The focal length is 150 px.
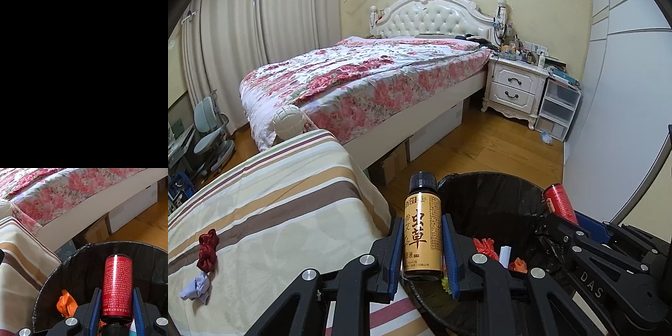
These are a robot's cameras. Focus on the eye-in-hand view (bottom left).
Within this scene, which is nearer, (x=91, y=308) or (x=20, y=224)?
(x=91, y=308)

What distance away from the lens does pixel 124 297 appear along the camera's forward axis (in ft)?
0.337

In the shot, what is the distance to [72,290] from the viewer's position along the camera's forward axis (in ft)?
1.035

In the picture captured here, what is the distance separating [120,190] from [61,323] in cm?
100.3

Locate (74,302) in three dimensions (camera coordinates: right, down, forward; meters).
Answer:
(-0.020, 0.095, 0.281)

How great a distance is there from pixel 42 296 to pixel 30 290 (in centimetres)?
4.3

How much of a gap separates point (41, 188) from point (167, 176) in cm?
156.9

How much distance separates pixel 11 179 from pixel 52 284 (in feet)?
2.659

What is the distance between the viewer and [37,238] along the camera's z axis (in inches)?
28.98

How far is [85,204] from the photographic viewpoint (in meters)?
0.831

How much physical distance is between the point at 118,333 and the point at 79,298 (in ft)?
0.792

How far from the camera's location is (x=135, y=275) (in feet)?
0.928

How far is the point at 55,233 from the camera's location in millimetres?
796

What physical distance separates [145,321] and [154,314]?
0.034 feet

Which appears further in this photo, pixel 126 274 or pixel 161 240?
pixel 161 240

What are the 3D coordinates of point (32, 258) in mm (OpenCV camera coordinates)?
(-126, 14, 356)

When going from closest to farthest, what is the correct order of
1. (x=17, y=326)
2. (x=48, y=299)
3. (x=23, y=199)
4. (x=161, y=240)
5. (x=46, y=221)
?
(x=17, y=326) < (x=48, y=299) < (x=23, y=199) < (x=46, y=221) < (x=161, y=240)

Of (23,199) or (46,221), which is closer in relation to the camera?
(23,199)

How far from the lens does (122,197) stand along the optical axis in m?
0.995

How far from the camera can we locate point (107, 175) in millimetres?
817

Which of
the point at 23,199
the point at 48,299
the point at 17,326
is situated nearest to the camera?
the point at 17,326

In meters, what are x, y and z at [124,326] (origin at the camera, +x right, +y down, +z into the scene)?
(0.027, 0.053, 0.097)

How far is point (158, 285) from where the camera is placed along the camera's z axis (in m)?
0.245
